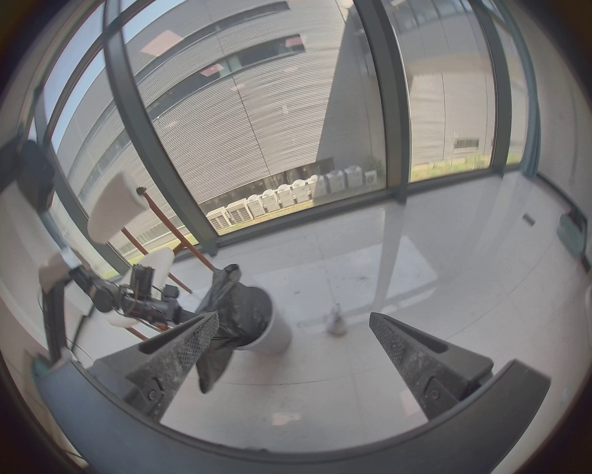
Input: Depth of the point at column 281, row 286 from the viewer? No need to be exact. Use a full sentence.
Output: The point at column 281, row 286 lies at roughly 31 inches from the camera.
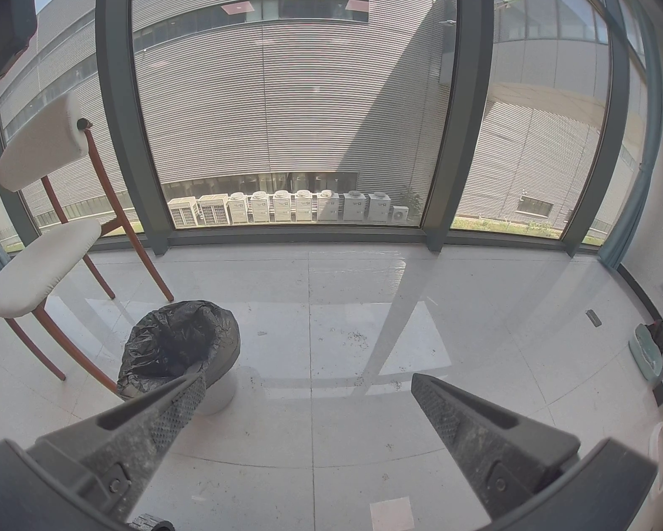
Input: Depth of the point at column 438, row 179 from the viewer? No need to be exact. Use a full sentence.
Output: The point at column 438, row 179 lies at roughly 37 inches from the camera.
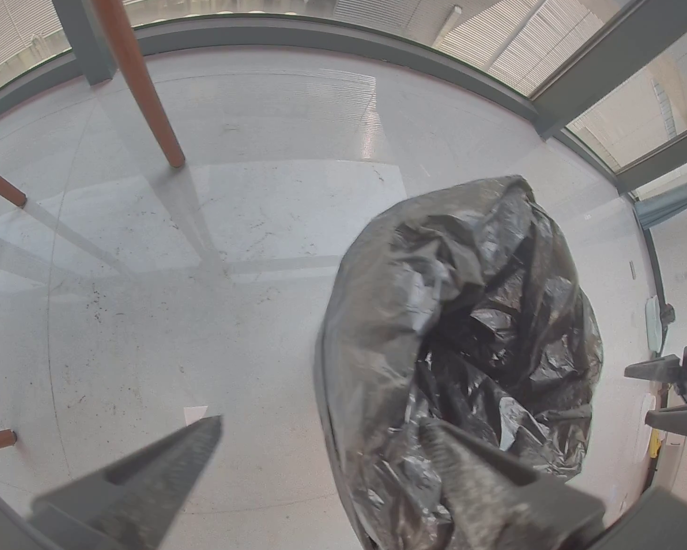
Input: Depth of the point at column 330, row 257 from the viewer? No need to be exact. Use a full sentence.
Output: The point at column 330, row 257 lies at roughly 14 inches from the camera.
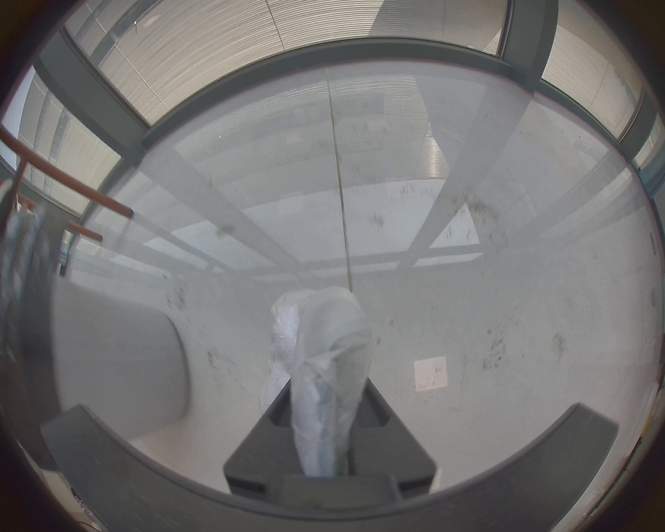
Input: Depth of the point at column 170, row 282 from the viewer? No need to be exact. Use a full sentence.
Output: The point at column 170, row 282 lies at roughly 9 inches from the camera.
